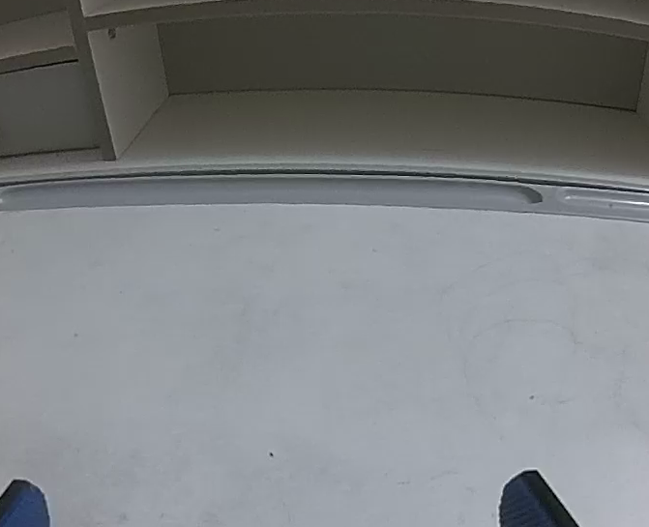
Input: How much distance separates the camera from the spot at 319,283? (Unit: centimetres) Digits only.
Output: 32.6
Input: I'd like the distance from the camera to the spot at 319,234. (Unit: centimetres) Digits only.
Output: 36.4
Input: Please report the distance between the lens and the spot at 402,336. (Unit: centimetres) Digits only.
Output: 29.1
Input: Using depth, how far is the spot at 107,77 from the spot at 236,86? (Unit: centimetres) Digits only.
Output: 15.5
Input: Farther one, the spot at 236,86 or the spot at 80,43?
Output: spot at 236,86
